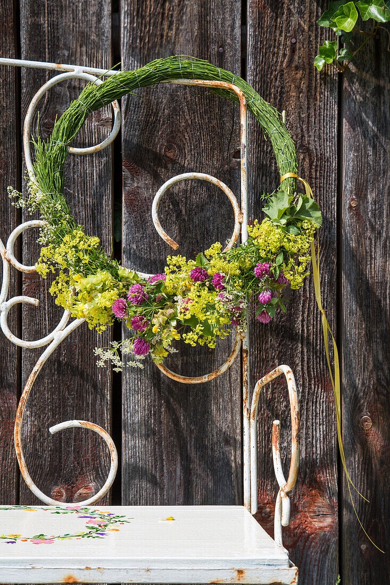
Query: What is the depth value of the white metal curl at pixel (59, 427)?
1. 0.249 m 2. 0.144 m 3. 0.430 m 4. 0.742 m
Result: 4
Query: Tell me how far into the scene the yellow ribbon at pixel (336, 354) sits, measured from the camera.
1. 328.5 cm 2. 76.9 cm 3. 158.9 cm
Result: 2
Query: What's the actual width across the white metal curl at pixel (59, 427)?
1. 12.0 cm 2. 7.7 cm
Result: 1
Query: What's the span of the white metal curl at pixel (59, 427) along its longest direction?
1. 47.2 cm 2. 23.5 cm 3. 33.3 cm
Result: 2
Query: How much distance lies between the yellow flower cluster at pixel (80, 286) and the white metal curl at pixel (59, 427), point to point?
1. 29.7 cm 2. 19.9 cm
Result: 2
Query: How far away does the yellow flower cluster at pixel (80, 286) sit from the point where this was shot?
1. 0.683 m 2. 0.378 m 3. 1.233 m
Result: 1
